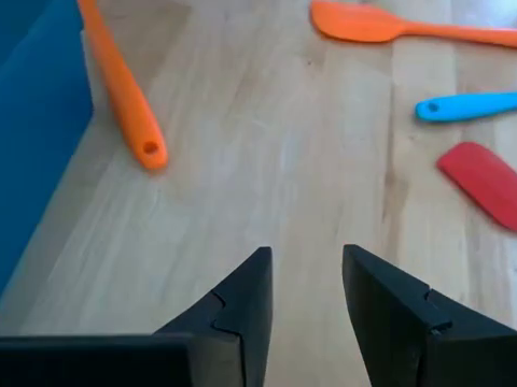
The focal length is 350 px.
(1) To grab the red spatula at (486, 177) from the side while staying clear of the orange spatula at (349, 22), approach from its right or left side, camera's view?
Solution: Right
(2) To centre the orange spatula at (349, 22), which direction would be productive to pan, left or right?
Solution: Right
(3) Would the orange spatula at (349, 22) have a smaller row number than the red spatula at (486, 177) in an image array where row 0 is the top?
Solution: Yes
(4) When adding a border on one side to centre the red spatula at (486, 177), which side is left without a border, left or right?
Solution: Left
